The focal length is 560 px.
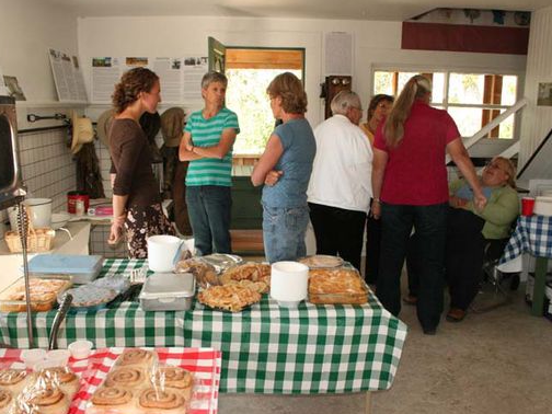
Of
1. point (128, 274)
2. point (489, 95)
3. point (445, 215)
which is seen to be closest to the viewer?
point (128, 274)

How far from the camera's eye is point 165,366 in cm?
136

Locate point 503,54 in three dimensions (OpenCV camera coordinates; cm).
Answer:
(218, -146, 533)

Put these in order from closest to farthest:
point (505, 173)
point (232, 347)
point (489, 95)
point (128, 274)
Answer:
1. point (232, 347)
2. point (128, 274)
3. point (505, 173)
4. point (489, 95)

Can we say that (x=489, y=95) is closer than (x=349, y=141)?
No

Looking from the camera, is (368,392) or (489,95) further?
(489,95)

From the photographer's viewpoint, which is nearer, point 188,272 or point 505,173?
point 188,272

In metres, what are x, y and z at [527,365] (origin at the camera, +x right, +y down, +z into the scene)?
(1.43, 0.90, 3.14)

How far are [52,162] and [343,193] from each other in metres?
2.32

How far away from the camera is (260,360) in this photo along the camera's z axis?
1.89m

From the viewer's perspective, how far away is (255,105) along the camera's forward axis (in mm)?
7824

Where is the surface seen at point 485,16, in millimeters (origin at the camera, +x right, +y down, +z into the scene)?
(1980, -1793, 5254)

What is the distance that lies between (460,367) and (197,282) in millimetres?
1796

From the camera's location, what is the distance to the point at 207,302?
186 centimetres

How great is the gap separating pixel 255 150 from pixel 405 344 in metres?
4.85

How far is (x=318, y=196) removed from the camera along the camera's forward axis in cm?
343

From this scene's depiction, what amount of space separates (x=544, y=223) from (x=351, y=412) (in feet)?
6.57

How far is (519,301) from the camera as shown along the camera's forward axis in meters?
4.22

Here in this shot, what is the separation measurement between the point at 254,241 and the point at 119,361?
163 inches

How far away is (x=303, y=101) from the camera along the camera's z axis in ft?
8.54

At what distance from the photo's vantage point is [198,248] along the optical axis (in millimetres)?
3351

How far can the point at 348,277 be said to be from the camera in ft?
6.67

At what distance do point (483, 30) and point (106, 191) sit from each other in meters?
3.88
